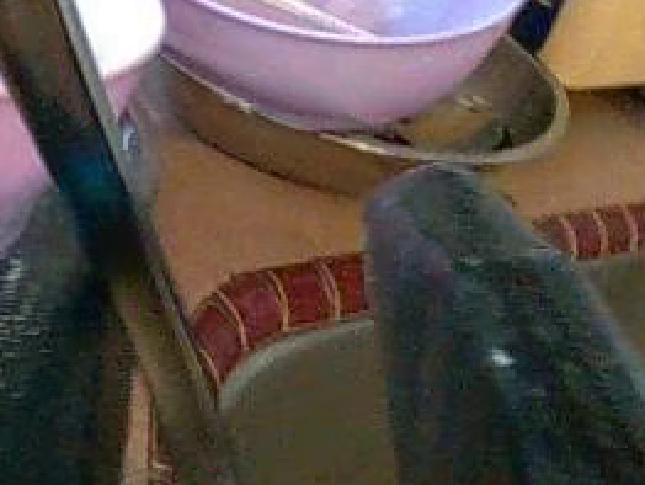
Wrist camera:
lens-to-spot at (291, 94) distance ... 296 mm
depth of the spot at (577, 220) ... 383 mm
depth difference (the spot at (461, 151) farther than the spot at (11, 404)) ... 286 mm
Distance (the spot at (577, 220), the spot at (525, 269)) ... 317 mm
